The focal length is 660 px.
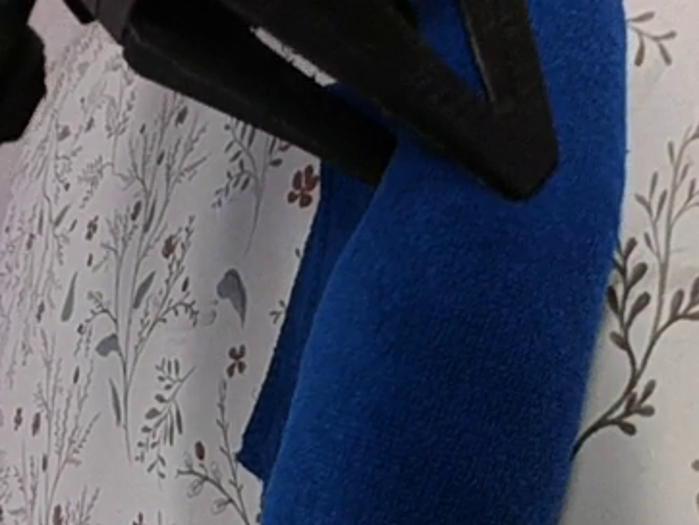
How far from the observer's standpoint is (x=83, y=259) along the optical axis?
0.378m

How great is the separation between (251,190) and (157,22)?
14.5cm

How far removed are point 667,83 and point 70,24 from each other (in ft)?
2.062

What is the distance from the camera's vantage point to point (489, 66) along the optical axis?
11.9 centimetres

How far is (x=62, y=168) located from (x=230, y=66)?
1.278 feet

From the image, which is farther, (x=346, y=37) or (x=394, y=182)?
(x=394, y=182)

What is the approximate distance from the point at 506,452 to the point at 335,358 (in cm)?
3.5

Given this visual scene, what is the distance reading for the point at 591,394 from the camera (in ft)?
0.464

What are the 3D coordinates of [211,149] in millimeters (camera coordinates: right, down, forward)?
(-64, -53, 301)

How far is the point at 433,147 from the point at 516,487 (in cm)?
6.5

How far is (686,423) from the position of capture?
0.124 metres

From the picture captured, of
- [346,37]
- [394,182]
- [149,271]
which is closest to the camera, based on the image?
[346,37]

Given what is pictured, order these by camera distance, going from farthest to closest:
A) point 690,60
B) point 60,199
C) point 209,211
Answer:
point 60,199 > point 209,211 > point 690,60

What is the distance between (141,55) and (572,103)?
0.295 feet

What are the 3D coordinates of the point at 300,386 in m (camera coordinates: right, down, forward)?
(-0.009, 0.024, 0.124)

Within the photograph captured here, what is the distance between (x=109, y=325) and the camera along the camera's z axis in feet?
1.070

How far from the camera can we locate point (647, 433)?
0.129m

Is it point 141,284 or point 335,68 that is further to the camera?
point 141,284

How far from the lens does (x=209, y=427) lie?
0.240m

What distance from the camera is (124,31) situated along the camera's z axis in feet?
0.414

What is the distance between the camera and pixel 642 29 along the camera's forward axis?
15.8 centimetres

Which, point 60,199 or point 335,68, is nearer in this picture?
point 335,68

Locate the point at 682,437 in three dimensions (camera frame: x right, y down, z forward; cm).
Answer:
(7.0, 3.6, 12.4)
